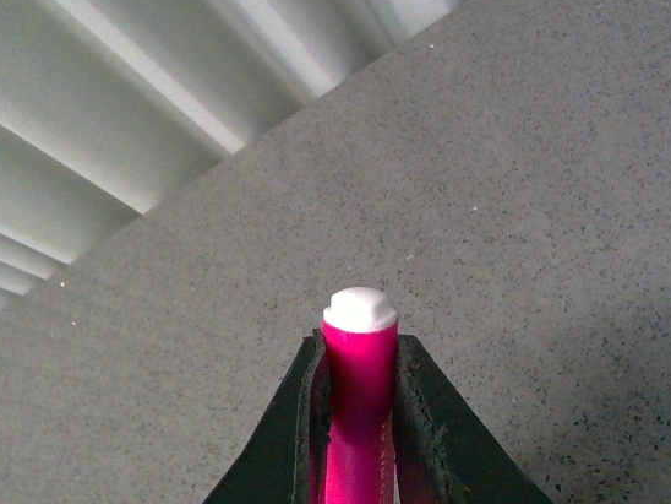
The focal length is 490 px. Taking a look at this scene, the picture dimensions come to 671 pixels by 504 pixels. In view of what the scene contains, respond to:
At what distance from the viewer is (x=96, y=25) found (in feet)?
1.300

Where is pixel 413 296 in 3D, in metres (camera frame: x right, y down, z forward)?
(0.049, 0.028, 0.308)

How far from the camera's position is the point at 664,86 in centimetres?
28.4

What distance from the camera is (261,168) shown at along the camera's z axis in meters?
0.470

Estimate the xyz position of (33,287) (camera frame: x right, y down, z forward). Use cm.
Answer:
(-38.9, 4.6, 61.7)

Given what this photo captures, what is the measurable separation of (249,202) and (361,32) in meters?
0.197

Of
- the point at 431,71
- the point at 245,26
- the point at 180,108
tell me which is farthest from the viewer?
the point at 180,108

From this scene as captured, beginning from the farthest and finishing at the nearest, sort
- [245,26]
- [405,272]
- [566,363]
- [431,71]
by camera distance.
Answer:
[245,26] → [431,71] → [405,272] → [566,363]

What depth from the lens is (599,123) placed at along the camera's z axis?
295 mm

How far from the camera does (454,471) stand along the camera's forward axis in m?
0.066

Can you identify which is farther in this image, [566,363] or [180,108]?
[180,108]

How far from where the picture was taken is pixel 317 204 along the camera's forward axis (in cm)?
39.9

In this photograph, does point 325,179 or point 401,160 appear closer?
point 401,160

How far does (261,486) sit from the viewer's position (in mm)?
62

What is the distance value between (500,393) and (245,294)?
0.705ft

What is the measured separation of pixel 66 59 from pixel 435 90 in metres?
0.329

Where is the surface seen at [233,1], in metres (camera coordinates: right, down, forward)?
(-0.089, -0.218, 0.418)

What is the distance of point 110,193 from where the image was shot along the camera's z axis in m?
0.519

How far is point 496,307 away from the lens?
0.902 ft

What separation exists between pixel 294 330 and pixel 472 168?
16.6 cm

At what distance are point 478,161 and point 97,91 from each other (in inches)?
14.22

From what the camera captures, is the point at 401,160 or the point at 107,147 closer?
the point at 401,160

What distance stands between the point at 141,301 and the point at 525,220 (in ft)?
1.172
